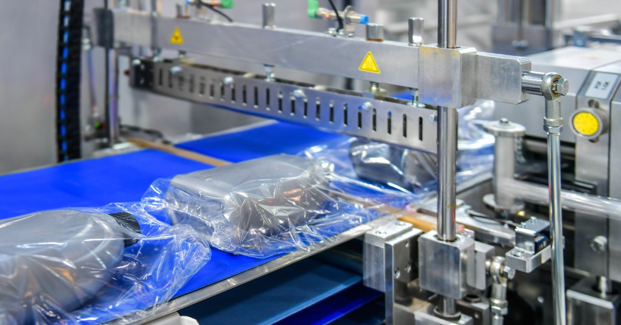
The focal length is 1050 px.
How far is the clear plastic film wrap at (267, 203) to the metal mounting plate at (292, 101)? Tell me briefly.
Close to 0.3m.
Need depth of the metal mounting plate at (292, 101) from the camera. Answer in a sentence.
The metal mounting plate at (292, 101) sits about 1.5m away.
